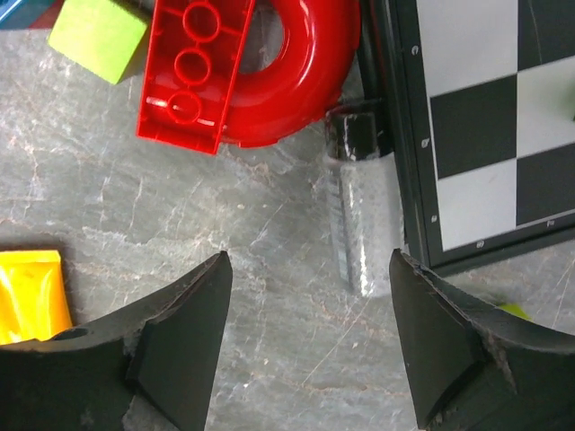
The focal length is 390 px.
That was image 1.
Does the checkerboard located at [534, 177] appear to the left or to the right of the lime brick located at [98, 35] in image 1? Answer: right
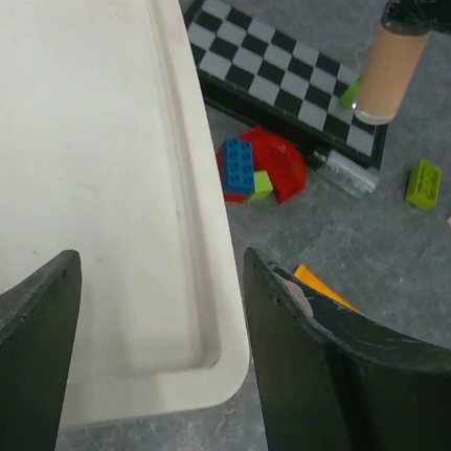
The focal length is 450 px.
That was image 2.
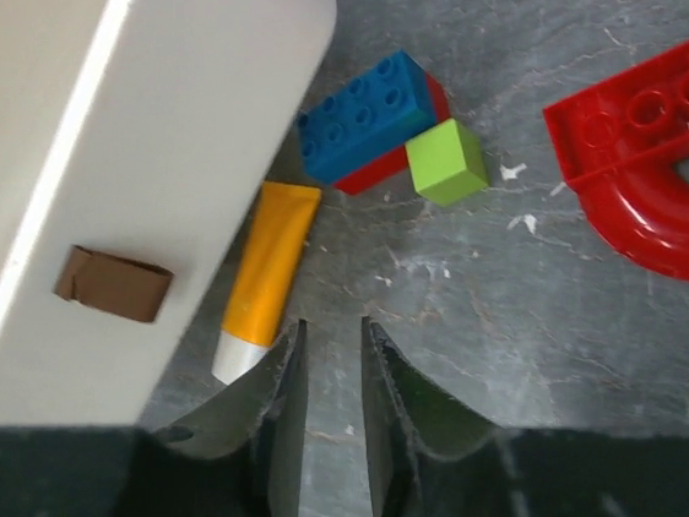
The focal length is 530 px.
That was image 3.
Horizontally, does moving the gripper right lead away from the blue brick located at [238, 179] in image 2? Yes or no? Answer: no
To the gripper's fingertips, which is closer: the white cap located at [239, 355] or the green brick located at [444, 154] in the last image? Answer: green brick
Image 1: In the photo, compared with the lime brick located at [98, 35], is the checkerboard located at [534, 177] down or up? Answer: down
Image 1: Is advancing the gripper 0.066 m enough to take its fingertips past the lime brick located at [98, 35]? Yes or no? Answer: yes
